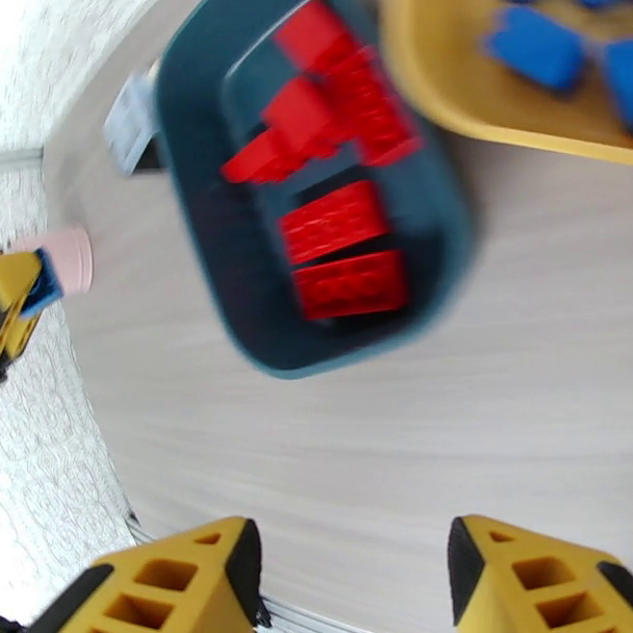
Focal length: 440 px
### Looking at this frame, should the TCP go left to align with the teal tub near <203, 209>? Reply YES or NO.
YES

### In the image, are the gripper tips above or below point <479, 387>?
In the image, the gripper tips are below point <479, 387>.

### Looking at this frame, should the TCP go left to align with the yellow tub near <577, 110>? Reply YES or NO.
NO

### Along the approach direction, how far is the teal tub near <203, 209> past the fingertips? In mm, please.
210 mm or so.

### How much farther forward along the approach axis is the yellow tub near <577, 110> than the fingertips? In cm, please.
14.9 cm from the fingertips.

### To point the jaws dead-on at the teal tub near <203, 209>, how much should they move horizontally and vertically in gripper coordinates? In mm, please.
Move the gripper 103 mm to the left and 27 mm up.

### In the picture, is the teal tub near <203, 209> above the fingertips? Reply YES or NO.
YES.

